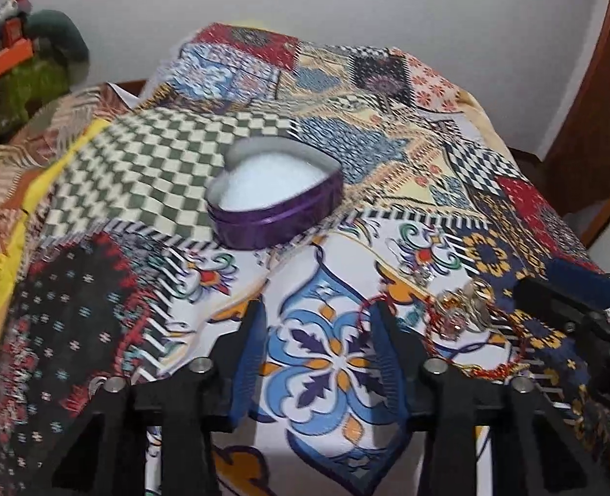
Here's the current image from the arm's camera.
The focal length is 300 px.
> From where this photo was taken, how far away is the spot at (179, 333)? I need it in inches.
About 6.0 inches
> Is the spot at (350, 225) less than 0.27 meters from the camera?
Yes
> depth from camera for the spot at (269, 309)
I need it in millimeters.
About 150 millimeters
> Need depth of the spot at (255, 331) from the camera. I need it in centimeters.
About 10.2 centimeters
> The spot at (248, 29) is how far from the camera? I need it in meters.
About 0.613 meters
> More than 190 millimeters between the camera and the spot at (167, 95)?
Yes
